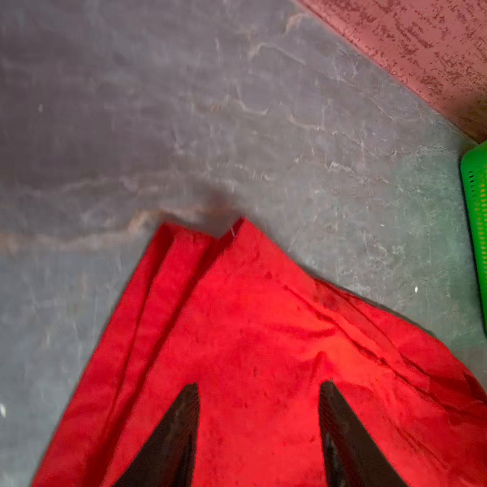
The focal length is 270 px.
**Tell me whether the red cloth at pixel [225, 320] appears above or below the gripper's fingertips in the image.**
Above.

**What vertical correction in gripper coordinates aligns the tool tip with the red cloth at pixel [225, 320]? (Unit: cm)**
Down: 6.3 cm.

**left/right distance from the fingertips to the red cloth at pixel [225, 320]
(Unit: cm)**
Left: 2.4 cm.

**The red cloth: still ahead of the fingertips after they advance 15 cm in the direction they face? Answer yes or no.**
No.

